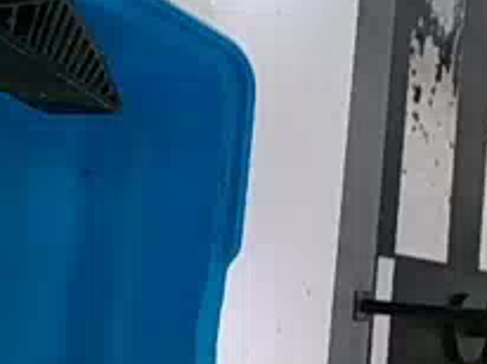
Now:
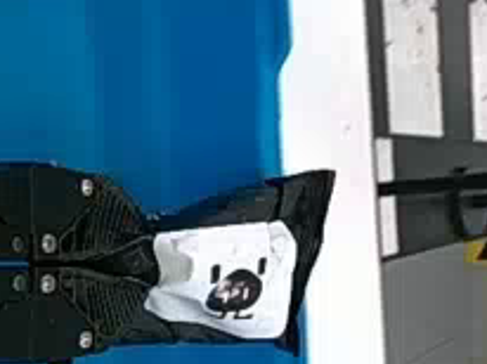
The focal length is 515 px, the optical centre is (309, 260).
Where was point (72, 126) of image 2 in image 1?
[45, 287]
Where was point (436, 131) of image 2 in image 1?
[441, 257]
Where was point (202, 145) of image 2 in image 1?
[154, 312]
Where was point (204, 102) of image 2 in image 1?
[162, 278]
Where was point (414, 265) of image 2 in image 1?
out of view
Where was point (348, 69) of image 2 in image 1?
[317, 238]
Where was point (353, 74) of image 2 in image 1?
[321, 242]
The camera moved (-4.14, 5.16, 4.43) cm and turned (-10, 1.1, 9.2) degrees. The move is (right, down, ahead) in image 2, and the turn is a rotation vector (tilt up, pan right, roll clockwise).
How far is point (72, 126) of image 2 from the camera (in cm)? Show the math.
Same point in image 1: (45, 287)
Lens distortion: small
With the camera's turn undone = (45, 287) rotated by (10, -1.1, -9.2) degrees = (33, 240)
Disparity in y = 240 - 126 = 114 px
Pixels from centre = 240 - 260 = -20 px
Depth = (focal length * move down - pixels from centre * move ahead) / disparity = (515 * 5.16 - (-20) * 4.43) / 114 = (2657.4 - (-88.6)) / 114 = 2746 / 114 = 24.1 cm
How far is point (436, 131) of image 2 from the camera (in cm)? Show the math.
Same point in image 1: (441, 257)
Lens distortion: small
With the camera's turn undone = (441, 257) rotated by (10, -1.1, -9.2) degrees = (424, 146)
Disparity in y = 146 - 131 = 15 px
Pixels from centre = 146 - 260 = -114 px
Depth = (focal length * move down - pixels from centre * move ahead) / disparity = (515 * 5.16 - (-114) * 4.43) / 15 = (2657.4 - (-505.02)) / 15 = 3162.42 / 15 = 210.8 cm
